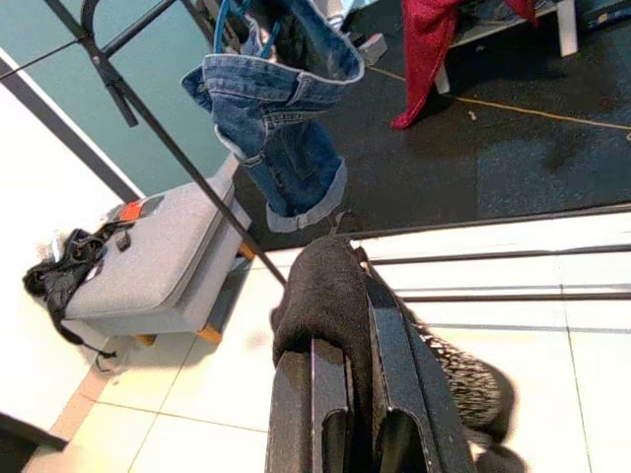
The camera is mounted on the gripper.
Tell me the distance between the camera and the surface at 405,119. Report lengths in centimeters. Return JSON.
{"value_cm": 155.0}
Order the surface at 197,301 and the black garment at 331,295 by distance to the camera: which is closest? Return JSON.
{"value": "black garment at 331,295"}
i need the depth for the surface at 66,298
Report lengths in centimeters. Return JSON.
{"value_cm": 118.5}
